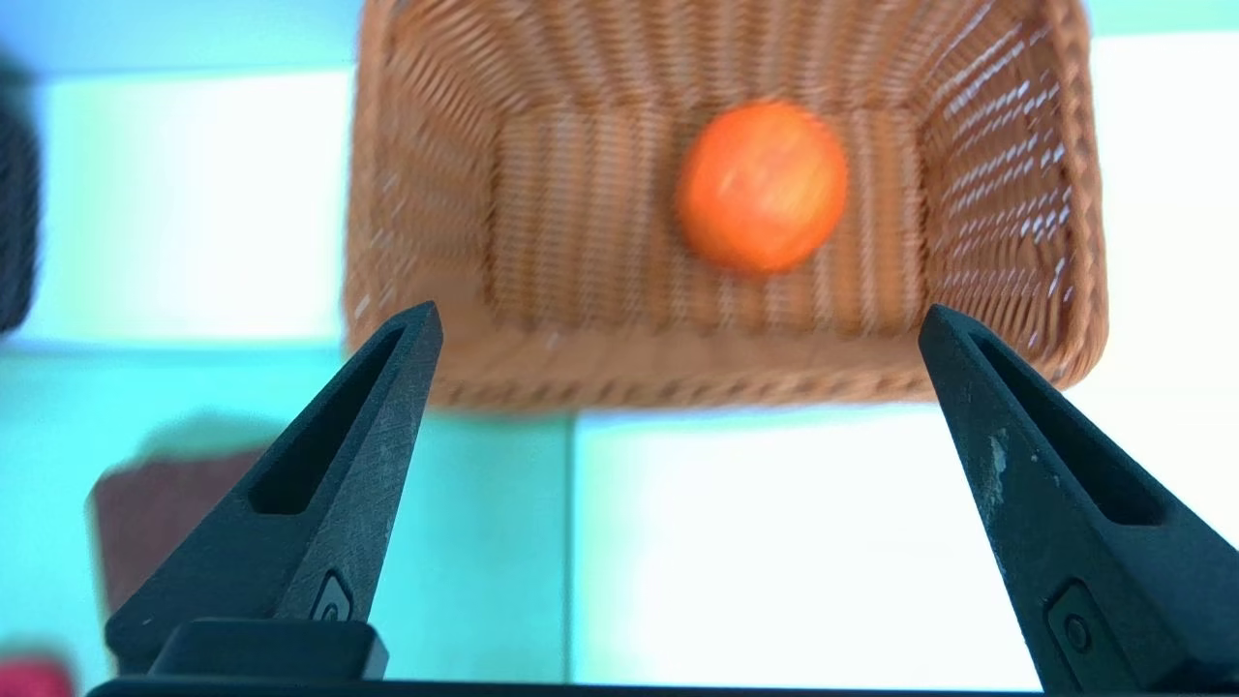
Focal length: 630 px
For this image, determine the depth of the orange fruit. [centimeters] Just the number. 27.1
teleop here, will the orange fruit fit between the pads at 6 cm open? no
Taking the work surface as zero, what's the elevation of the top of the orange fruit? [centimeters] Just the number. 7.2
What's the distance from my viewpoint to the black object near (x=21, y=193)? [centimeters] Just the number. 35.8
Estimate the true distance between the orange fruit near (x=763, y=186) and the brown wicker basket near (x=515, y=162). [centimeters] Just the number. 13.8
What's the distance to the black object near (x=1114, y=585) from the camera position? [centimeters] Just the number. 6.7
